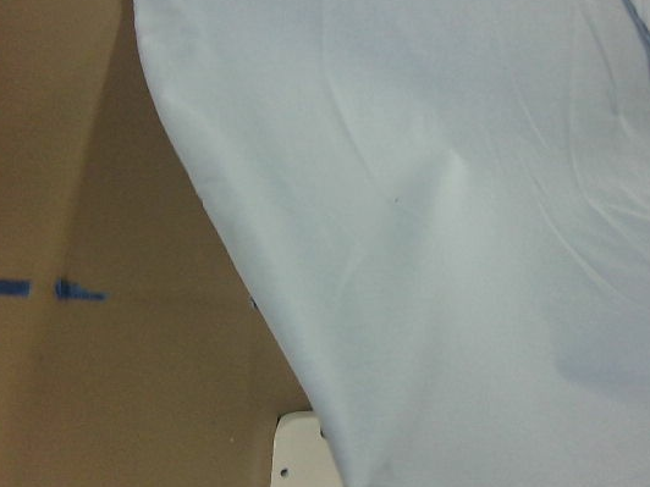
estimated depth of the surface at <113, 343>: 38.7 cm
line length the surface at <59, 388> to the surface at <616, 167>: 48.6 cm
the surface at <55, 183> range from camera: 36.8 cm
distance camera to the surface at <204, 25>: 38.4 cm
